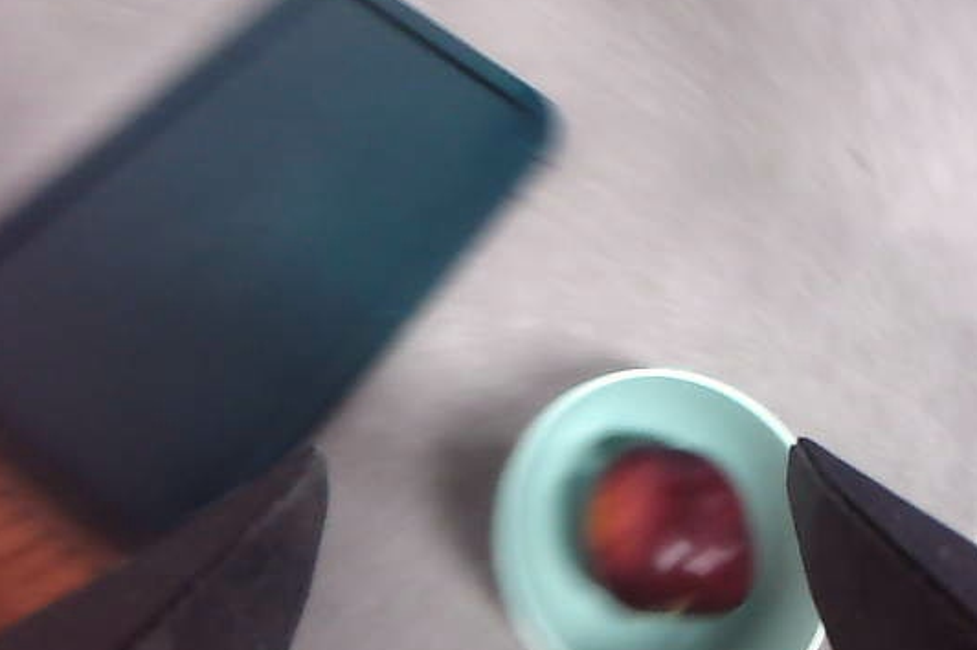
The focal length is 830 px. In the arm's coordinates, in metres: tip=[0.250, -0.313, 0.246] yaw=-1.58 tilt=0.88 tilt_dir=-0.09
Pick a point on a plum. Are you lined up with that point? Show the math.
Plum: pixel (674, 527)
Spot straight below the gripper: (508, 635)
Offset right in the picture ≈ 0.056 m
Offset up in the picture ≈ 0.032 m
Picture right, in the arm's axes = (cos(yaw), sin(yaw)) = (cos(-1.58), sin(-1.58)) = (-0.009, -1.000)
Picture up, in the arm's axes = (-sin(yaw), cos(yaw)) = (1.000, -0.009)
Move = offset right · picture right + offset up · picture up = 0.056 · (-0.009, -1.000) + 0.032 · (1.000, -0.009) = (0.031, -0.056) m
Target = tip + move = (0.250, -0.313) + (0.031, -0.056) = (0.281, -0.369) m
Length of the move = √(0.031² + (-0.056)²) = 0.064 m
Lined up (within 0.02 m)? 0.064 ≥ 0.02, so no
